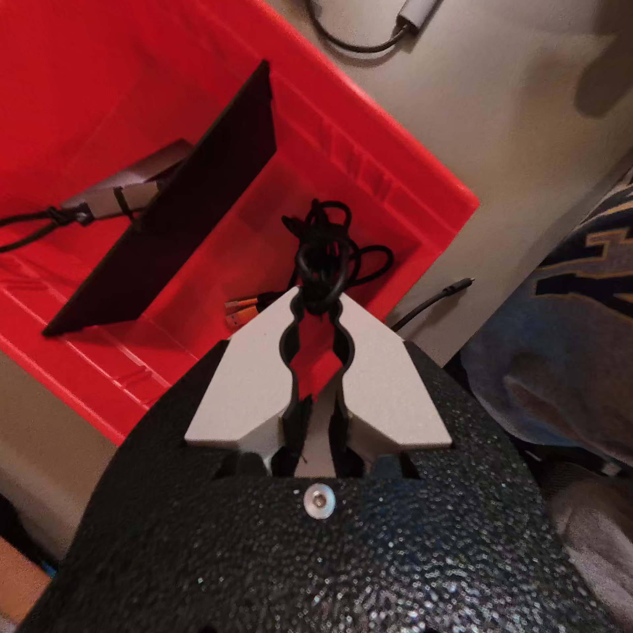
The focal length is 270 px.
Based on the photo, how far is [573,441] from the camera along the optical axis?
11.05 inches

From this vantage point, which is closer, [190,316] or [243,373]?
[243,373]

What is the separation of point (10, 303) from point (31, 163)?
132 millimetres

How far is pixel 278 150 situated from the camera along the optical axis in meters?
0.215

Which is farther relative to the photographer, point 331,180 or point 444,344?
point 444,344

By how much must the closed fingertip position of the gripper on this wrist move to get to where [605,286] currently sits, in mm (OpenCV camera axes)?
(213, -7, 44)

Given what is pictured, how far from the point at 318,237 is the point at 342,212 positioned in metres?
0.099

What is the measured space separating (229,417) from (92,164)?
0.924 feet

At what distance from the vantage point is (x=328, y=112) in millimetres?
146

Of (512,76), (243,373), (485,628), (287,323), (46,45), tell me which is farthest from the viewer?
(512,76)

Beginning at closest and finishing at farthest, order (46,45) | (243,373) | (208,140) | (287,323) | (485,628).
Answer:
1. (485,628)
2. (243,373)
3. (287,323)
4. (208,140)
5. (46,45)

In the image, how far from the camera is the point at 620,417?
198mm

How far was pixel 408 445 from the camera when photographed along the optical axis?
0.063 meters

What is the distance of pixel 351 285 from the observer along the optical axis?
0.213 meters

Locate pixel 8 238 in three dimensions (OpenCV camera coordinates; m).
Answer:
(-0.227, -0.057, 0.196)

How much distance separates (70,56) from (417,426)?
31.0 centimetres

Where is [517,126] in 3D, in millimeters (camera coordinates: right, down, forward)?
(168, -159, 222)

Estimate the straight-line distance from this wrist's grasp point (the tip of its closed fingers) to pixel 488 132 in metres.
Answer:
0.213

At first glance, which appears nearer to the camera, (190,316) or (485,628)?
(485,628)

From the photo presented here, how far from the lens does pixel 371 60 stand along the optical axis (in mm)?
221

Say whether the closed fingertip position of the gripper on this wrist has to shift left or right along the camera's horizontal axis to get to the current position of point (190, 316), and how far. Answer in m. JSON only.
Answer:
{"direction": "left", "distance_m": 0.112}

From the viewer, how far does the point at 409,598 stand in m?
0.039

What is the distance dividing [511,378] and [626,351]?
0.418 feet

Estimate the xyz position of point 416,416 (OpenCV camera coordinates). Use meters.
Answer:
(0.026, 0.026, 0.069)

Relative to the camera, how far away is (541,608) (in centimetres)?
3.8

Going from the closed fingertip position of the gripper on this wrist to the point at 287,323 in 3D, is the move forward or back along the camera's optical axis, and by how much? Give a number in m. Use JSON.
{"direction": "back", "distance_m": 0.048}

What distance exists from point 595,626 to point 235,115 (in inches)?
8.47
